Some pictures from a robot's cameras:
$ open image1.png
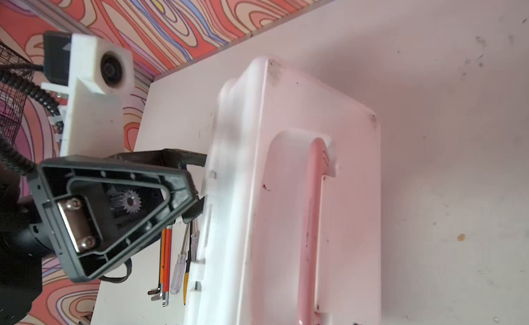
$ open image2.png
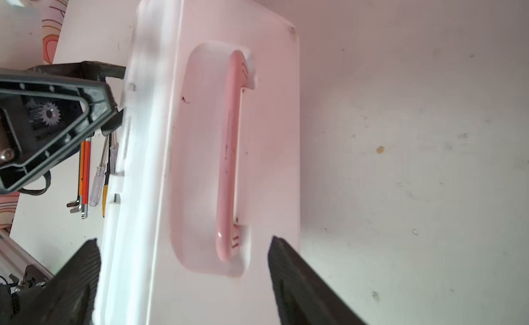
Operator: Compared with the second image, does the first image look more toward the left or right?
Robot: left
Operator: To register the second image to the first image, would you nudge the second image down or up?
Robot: down
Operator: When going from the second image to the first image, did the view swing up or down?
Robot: up
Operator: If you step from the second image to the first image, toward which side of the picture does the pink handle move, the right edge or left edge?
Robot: right edge
